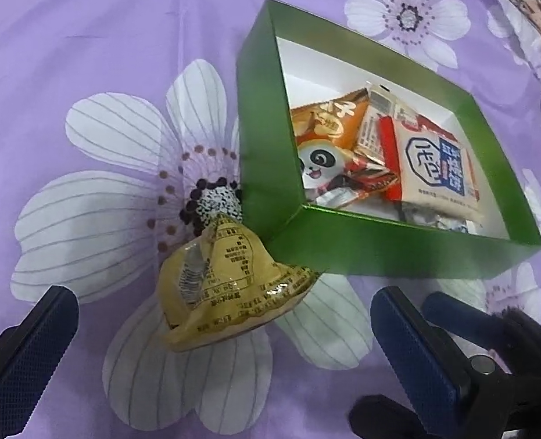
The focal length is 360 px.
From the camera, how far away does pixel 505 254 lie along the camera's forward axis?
0.245 metres

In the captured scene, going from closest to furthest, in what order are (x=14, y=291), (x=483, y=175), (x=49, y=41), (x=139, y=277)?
1. (x=14, y=291)
2. (x=139, y=277)
3. (x=49, y=41)
4. (x=483, y=175)

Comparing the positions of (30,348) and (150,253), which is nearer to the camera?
(30,348)

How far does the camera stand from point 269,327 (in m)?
0.194

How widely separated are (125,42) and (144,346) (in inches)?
9.01

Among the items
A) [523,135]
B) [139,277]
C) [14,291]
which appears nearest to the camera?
[14,291]

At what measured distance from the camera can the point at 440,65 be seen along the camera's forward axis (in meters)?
0.494

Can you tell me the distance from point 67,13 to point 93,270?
225mm

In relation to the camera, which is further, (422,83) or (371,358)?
(422,83)

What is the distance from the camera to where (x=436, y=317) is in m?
0.186

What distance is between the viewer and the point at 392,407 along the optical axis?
10.3 cm

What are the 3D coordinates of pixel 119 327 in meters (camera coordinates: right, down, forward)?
(-0.071, 0.054, 0.157)

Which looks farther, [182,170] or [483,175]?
[483,175]

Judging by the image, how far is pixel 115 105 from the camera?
214 millimetres

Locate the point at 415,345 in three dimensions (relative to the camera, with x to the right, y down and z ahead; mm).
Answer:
(39, 33, 85)

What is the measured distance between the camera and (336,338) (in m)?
0.208

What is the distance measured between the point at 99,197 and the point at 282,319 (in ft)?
0.408

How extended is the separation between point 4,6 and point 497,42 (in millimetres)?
742

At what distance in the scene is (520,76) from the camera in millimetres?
531

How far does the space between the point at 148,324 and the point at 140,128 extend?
0.126 metres

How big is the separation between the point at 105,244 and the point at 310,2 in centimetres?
45.8

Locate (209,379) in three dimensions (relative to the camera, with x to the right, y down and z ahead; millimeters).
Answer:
(-28, 81, 165)

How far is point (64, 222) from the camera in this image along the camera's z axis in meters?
0.166
